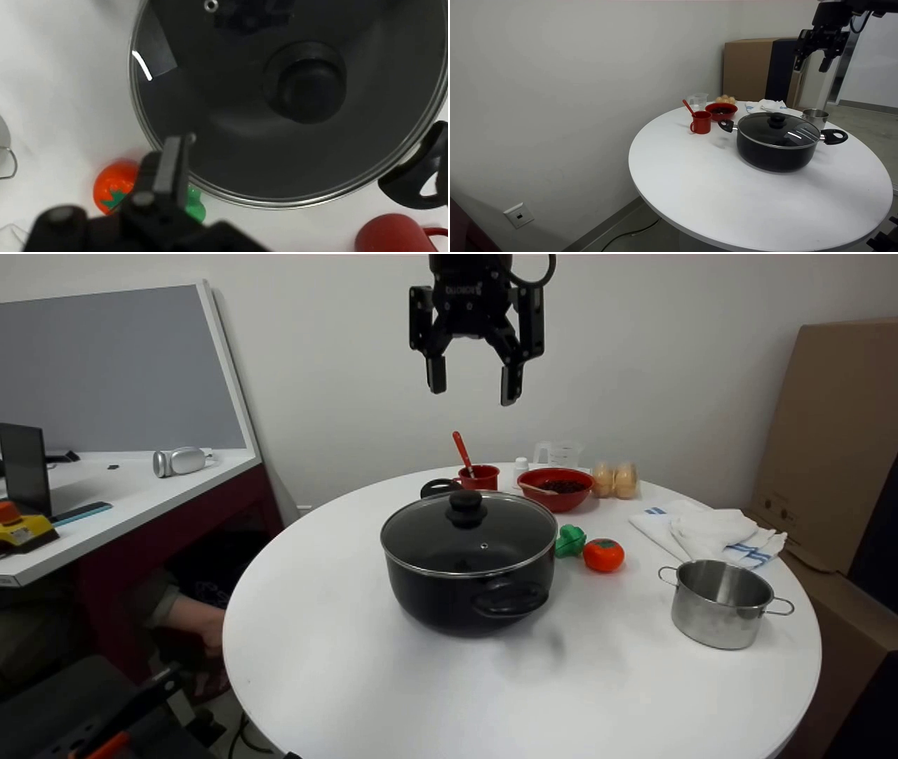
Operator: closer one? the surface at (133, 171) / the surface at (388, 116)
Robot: the surface at (388, 116)
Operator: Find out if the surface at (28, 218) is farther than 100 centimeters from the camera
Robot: no
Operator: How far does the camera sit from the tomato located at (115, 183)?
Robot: about 45.5 centimeters
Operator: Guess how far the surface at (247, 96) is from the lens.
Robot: about 44.6 centimeters
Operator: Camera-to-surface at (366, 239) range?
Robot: about 54.1 centimeters
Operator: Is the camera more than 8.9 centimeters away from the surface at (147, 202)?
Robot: yes
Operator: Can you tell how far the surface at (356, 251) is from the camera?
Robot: about 56.5 centimeters
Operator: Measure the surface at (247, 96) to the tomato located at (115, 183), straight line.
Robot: about 15.5 centimeters
